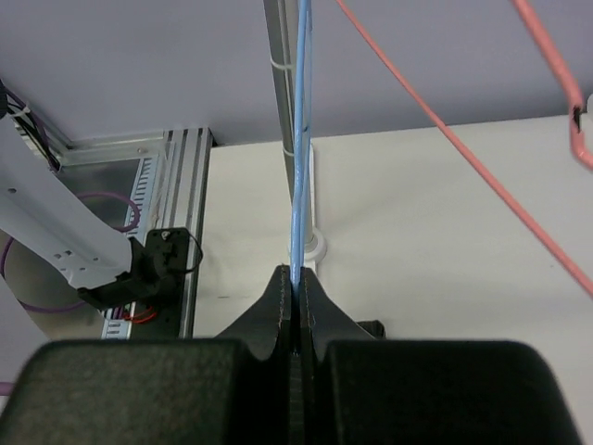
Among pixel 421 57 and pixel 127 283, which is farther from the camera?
pixel 421 57

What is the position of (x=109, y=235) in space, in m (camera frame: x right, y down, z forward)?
(-0.207, 0.010, 0.392)

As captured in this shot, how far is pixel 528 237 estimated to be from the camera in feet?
1.738

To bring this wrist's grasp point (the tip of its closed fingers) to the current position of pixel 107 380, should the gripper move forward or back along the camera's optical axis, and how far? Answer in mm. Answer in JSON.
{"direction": "back", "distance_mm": 118}

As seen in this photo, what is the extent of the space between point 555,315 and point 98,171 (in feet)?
2.561

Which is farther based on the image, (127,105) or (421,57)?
(127,105)

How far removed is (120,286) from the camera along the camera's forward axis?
41.4 centimetres

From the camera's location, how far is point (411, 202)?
1.891 feet

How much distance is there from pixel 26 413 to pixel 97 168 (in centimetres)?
75.7

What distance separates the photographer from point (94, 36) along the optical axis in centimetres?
51.9

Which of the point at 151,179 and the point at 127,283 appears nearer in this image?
the point at 127,283

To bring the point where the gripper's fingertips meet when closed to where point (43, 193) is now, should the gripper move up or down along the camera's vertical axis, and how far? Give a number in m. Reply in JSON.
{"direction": "up", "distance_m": 0.048}

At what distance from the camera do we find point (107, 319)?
0.544 meters

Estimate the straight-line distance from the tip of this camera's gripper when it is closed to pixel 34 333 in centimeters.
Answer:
21.8

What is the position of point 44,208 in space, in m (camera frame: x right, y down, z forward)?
(-0.221, -0.016, 0.310)

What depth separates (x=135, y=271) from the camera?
419mm

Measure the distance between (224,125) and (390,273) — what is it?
0.413 metres

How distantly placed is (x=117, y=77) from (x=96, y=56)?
44 mm

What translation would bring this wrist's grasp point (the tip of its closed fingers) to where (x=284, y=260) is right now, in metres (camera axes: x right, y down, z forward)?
(-0.022, 0.032, 0.409)

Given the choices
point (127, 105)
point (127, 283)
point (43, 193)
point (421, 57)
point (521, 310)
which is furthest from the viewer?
point (127, 105)

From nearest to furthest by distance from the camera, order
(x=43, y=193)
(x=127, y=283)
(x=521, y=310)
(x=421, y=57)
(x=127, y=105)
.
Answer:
(x=43, y=193), (x=127, y=283), (x=521, y=310), (x=421, y=57), (x=127, y=105)

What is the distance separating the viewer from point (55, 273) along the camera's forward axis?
0.590 metres

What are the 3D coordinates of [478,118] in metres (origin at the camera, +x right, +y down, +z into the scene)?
(0.332, -0.201, 0.670)

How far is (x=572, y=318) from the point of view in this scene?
475 mm

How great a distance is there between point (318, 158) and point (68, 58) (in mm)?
421

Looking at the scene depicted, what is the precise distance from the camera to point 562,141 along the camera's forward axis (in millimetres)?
596
